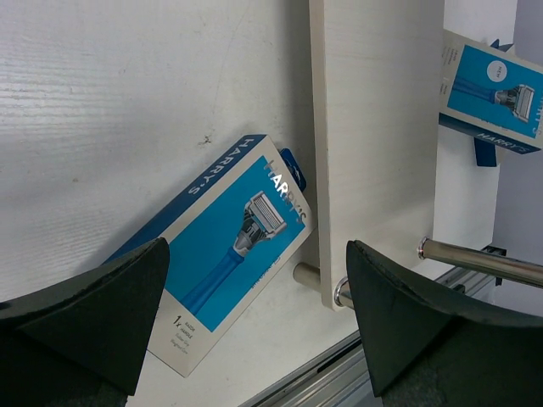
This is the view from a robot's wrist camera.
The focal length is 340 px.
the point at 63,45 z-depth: 21.6 cm
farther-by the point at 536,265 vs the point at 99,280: 23.8 cm
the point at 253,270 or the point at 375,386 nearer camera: The point at 375,386
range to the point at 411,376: 8.2 cm
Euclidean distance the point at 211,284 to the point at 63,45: 20.0 cm
